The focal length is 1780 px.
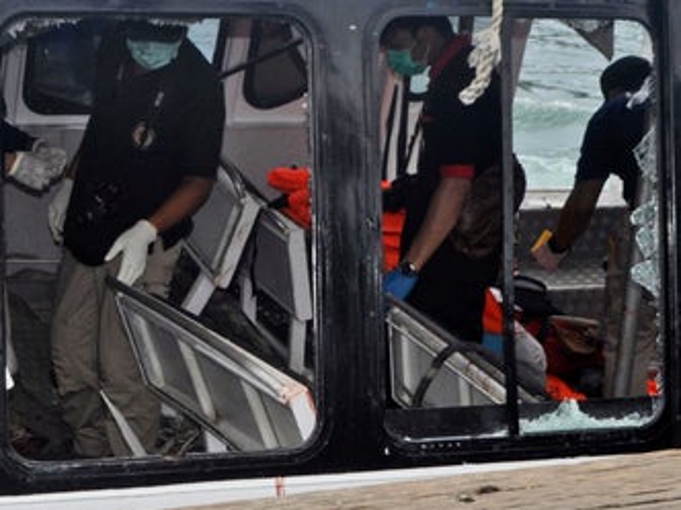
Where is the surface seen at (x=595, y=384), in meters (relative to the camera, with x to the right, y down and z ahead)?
(0.86, 0.44, 6.14)

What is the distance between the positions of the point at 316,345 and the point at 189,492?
42cm

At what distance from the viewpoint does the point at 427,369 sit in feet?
16.3

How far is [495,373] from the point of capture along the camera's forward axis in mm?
4623

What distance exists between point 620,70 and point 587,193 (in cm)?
61

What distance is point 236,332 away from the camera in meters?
6.44

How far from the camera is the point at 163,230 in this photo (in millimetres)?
5947

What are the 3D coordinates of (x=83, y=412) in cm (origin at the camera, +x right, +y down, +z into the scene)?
(-88, 54, 605)

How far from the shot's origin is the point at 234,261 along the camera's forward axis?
6.36 m

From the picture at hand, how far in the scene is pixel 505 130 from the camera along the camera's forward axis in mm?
4151

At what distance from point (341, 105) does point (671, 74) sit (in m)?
0.78

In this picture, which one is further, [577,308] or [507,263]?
[577,308]

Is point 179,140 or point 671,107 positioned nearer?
point 671,107

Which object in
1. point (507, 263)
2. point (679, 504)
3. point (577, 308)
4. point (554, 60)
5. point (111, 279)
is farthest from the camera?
point (554, 60)

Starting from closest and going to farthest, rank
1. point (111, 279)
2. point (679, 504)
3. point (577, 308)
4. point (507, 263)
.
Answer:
point (679, 504) < point (507, 263) < point (111, 279) < point (577, 308)

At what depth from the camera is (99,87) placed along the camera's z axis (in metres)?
5.86

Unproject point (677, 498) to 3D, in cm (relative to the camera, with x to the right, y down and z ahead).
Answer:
(58, 42, 313)

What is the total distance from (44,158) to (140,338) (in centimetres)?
89

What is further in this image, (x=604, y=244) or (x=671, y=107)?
(x=604, y=244)

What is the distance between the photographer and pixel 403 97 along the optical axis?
24.0 ft

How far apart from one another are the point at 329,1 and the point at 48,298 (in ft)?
11.3

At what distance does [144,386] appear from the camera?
19.2ft

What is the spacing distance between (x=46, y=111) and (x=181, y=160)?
1.51 meters
